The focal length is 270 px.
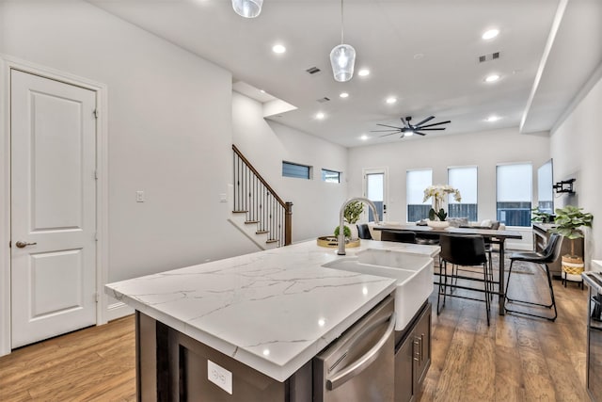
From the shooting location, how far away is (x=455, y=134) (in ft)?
24.6

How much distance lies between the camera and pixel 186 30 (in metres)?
3.05

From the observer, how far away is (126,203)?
286 centimetres

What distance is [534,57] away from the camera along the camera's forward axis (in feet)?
11.6

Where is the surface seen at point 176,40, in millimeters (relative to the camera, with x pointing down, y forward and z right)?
(-1912, 3236, -1490)

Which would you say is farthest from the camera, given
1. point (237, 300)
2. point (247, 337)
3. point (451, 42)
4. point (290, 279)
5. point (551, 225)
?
point (551, 225)

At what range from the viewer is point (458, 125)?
264 inches

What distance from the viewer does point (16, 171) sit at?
2.22 metres

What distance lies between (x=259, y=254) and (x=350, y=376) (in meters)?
1.10

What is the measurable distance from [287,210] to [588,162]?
4442 mm

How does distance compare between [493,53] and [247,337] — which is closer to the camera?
[247,337]

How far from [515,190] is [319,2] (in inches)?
275

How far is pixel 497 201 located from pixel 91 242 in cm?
842

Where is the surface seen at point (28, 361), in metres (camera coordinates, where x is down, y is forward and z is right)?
(1.23, 2.07, -2.08)

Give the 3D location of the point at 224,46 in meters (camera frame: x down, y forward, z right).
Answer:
(-1.91, 3.35, -0.95)

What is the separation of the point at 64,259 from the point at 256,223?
234 cm

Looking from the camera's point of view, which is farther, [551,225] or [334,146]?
[334,146]

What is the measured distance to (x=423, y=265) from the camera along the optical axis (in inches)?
59.7

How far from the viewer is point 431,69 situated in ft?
12.8

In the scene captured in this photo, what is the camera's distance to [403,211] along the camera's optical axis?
827 cm

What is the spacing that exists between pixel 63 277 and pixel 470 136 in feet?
28.6

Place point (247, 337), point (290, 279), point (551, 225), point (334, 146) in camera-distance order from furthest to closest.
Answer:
point (334, 146)
point (551, 225)
point (290, 279)
point (247, 337)

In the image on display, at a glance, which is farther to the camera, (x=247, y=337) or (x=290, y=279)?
(x=290, y=279)
